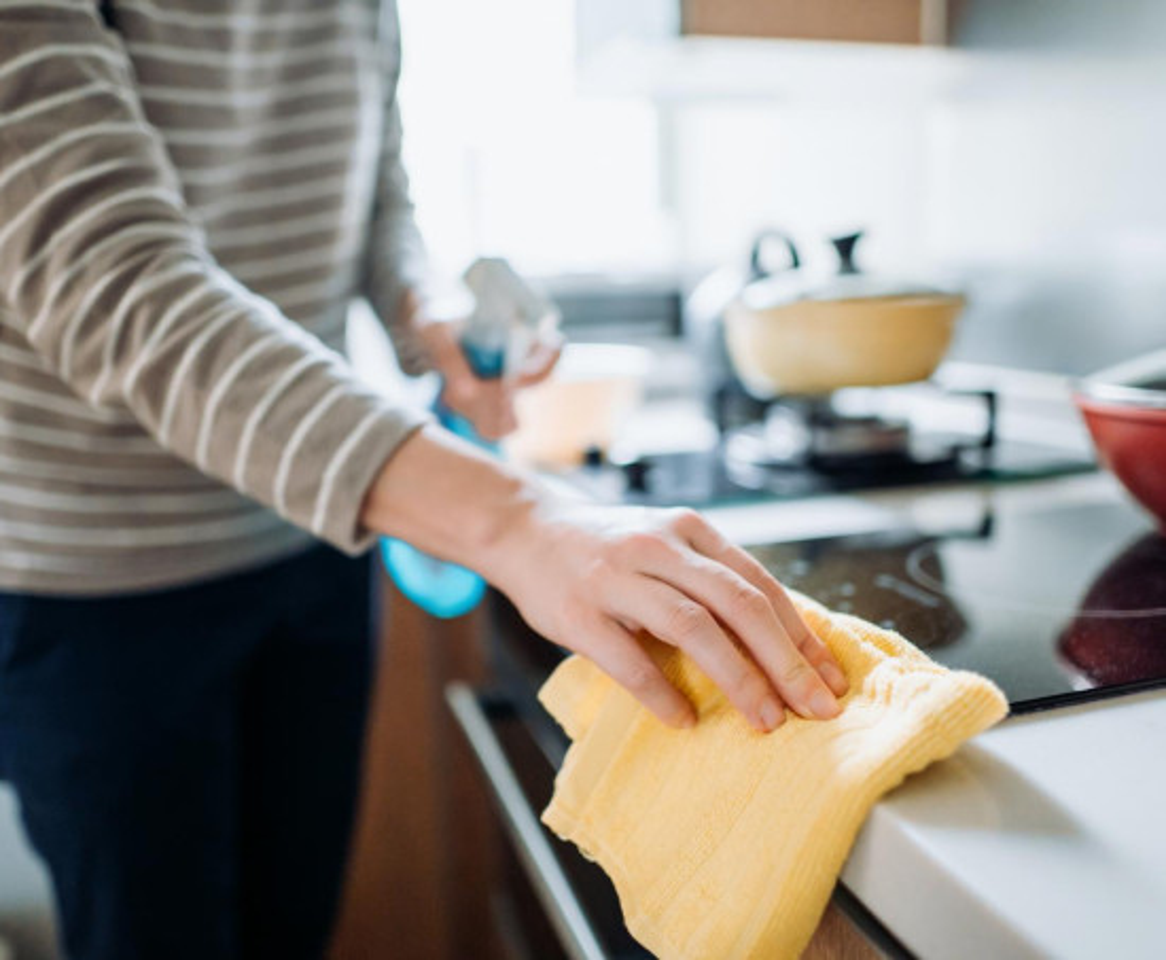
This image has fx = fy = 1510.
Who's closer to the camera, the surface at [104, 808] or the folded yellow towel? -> the folded yellow towel
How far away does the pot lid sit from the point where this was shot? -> 134.3 centimetres
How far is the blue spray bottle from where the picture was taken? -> 124.6 centimetres
